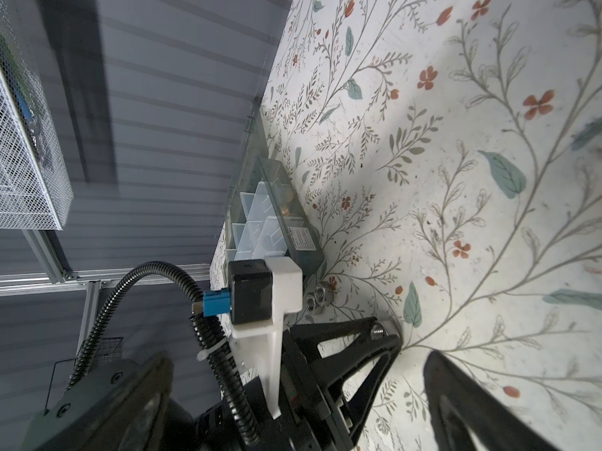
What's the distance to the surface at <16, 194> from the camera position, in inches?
16.6 in
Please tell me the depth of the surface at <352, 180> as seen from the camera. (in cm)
27.2 cm
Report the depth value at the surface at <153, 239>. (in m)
0.824 m
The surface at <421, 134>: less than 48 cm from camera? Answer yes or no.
Yes
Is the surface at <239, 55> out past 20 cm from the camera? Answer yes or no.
Yes
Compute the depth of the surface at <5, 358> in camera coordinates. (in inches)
26.6 in
